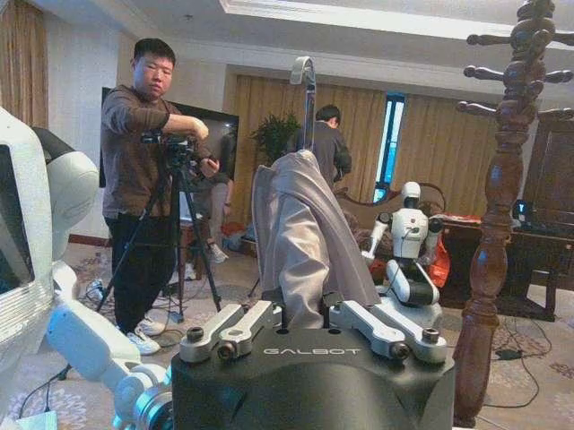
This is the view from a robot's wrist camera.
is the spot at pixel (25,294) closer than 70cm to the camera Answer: Yes
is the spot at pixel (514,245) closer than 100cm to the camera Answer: No
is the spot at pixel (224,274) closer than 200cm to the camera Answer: No
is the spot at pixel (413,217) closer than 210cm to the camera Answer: No
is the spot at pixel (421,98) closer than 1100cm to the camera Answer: Yes
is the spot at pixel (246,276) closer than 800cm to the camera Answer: Yes
